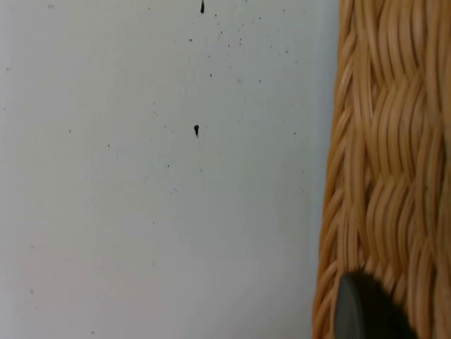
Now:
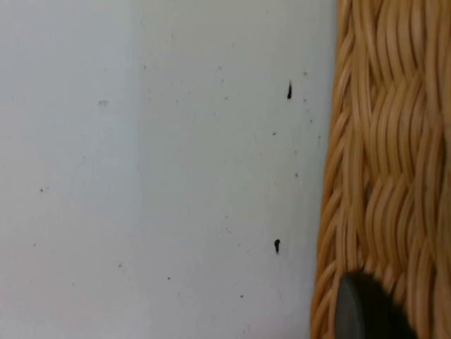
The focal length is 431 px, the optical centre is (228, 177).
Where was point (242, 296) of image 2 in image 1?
[170, 166]
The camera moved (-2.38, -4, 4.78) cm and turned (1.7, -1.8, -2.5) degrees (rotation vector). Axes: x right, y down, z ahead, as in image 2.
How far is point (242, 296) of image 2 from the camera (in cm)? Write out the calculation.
Same point in image 1: (170, 166)
Lens distortion: small
Without the rotation = (170, 166) rotated by (-1.7, 1.8, 2.5) degrees = (184, 177)
Disparity in y = 177 − 296 = -119 px
Pixels from centre = 177 − 177 = 0 px
Depth = (focal length × move down − pixels from centre × move ahead) / disparity = (431 × (-4) − 0 × 4.78) / (-119) = (-1724 − 0) / (-119) = -1724 / (-119) = 14.5 cm
